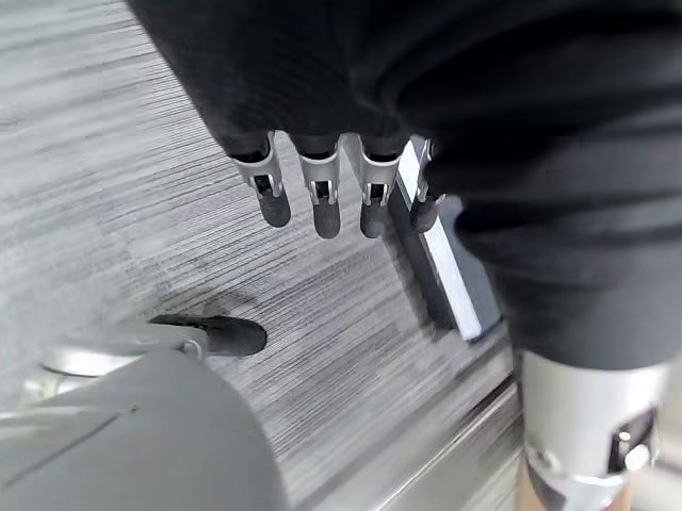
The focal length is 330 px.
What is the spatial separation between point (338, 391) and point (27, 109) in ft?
2.175

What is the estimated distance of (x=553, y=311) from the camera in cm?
7.6

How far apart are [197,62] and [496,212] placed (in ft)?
0.221

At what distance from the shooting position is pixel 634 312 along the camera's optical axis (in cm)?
7.0

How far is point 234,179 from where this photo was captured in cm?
57.3

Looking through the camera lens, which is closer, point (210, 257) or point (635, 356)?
point (635, 356)

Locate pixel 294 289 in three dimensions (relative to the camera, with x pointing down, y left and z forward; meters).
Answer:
(0.026, 0.099, 0.610)

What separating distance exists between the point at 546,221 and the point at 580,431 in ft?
0.225

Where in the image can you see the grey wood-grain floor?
(161, 161)

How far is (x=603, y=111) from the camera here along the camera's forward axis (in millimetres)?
48

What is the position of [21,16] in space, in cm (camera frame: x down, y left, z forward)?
(-37.7, 47.5, 46.9)

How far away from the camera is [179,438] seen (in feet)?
0.453

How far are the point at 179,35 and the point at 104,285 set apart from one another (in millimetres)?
579

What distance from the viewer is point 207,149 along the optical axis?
561mm

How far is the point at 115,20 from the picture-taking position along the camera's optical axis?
0.513 meters

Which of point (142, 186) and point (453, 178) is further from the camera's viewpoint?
point (142, 186)

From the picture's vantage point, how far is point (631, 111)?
0.047 m

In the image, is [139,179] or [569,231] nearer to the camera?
[569,231]
